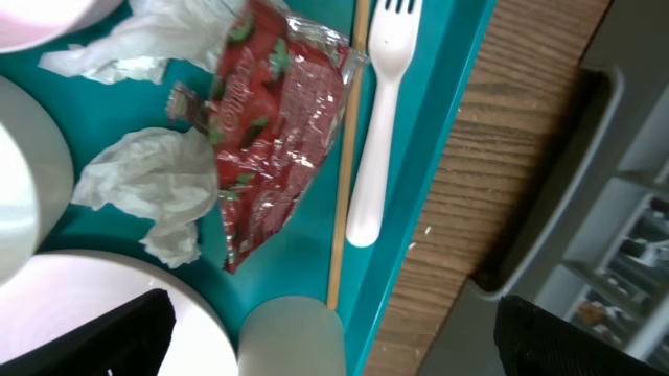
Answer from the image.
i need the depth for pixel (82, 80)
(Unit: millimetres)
173 millimetres
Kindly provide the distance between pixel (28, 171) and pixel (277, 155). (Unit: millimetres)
104 millimetres
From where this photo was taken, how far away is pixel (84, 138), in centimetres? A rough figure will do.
18 centimetres
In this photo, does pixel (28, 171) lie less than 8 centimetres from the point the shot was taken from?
No
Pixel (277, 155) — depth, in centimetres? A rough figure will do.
15 centimetres
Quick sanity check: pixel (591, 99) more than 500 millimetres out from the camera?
No
